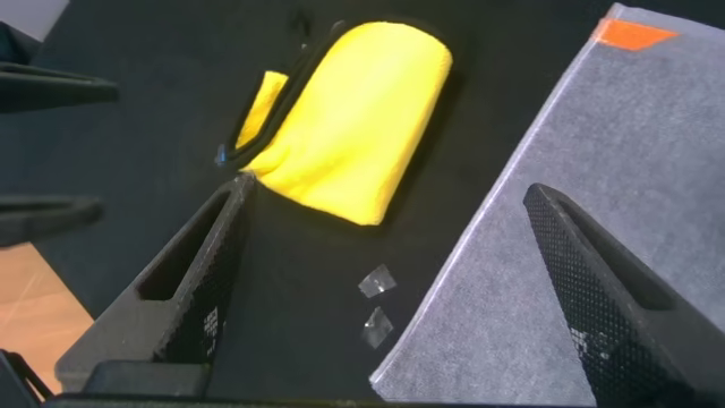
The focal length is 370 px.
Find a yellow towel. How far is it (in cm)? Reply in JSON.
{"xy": [352, 125], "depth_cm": 27.8}
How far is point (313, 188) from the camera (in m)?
0.288
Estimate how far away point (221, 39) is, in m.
0.399
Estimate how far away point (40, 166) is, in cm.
45.1
